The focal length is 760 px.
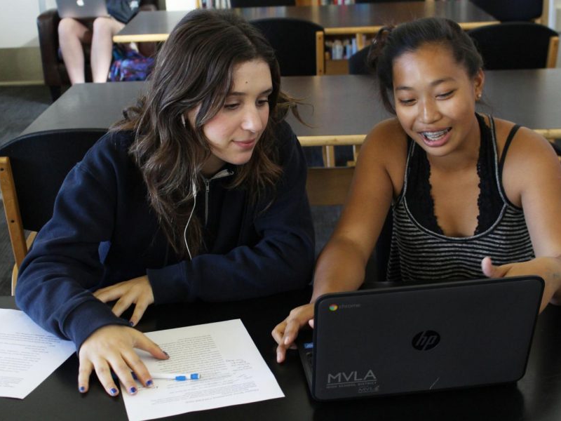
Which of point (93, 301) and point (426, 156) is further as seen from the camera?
point (426, 156)

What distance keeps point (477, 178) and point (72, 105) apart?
150cm

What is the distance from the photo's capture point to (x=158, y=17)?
12.9 feet

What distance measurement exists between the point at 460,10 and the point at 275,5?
1.22 metres

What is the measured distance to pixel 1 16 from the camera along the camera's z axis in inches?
221

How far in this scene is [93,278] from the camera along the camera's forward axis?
135 centimetres

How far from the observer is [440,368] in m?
0.99

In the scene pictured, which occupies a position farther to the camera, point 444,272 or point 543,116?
point 543,116

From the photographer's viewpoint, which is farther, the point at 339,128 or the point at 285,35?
the point at 285,35

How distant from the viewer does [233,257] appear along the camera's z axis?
1378mm

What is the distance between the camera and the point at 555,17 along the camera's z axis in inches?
202

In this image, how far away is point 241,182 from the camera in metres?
1.42

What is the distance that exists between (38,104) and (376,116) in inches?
134

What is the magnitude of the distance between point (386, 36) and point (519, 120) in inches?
32.8

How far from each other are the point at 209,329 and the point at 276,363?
149 mm

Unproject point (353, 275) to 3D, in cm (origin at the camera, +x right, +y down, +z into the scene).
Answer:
(13, 12, 139)

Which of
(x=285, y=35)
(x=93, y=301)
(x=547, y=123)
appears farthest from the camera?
(x=285, y=35)

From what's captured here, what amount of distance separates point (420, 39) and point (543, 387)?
2.40 feet

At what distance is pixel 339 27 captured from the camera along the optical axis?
3567 mm

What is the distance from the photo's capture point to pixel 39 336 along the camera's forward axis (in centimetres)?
119

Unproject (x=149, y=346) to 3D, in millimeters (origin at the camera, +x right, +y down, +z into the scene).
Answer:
(-189, 197, 1101)

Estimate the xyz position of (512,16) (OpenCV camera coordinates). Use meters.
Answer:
(1.37, -1.14, 4.45)

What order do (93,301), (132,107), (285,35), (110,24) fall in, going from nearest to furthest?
(93,301) → (132,107) → (285,35) → (110,24)
